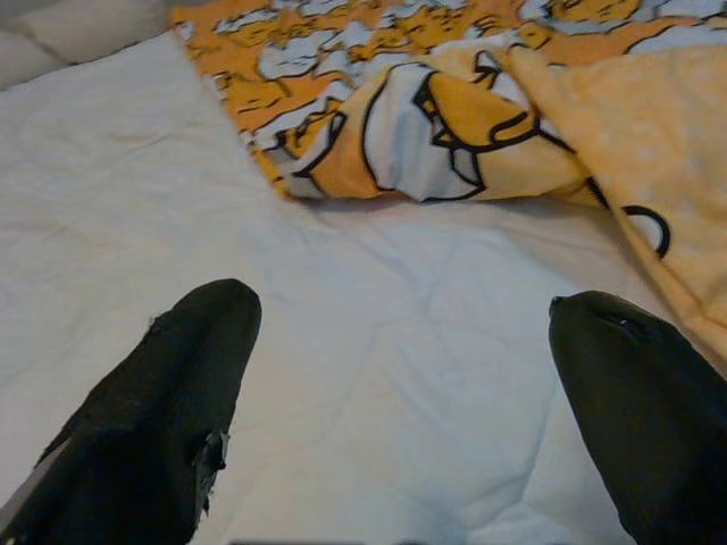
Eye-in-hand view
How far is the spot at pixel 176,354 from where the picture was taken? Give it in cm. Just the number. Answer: 6.9
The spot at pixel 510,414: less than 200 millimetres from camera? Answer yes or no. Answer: No.
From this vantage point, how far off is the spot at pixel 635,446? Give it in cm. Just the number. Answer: 7.3
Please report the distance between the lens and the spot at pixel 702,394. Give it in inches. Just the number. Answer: 2.5
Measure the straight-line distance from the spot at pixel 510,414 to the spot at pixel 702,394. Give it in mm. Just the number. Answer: 223
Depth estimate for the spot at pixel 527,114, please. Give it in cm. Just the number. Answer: 34.6
